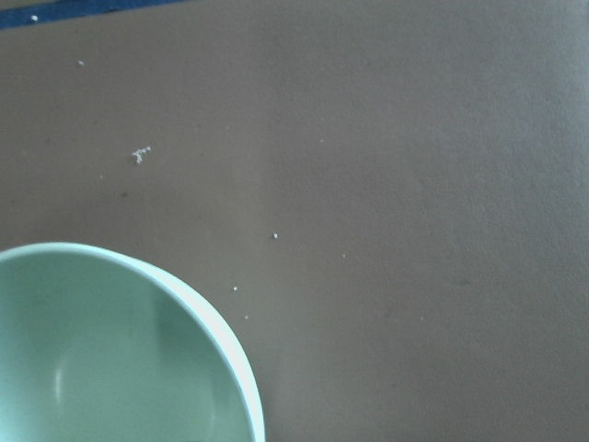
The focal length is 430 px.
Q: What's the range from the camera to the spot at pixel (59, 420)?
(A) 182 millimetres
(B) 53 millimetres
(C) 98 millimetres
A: A
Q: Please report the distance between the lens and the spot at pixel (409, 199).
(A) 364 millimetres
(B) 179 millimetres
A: B
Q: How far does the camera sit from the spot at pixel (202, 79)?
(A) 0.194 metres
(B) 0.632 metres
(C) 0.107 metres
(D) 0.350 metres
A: A
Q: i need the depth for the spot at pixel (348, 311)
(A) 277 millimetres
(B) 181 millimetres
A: B
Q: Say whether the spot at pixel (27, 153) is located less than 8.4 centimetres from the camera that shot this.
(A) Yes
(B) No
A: B
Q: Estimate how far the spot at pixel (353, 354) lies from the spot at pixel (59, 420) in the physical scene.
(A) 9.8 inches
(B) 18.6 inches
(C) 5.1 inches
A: C
